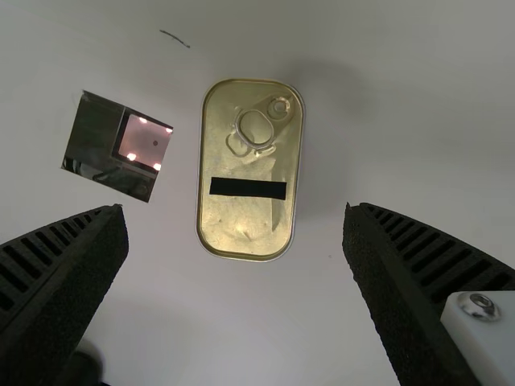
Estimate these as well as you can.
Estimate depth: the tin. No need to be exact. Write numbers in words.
One hundred seventy-nine millimetres.
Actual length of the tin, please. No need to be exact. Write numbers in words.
Ninety-nine millimetres.
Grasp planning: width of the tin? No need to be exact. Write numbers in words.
Fifty-five millimetres.
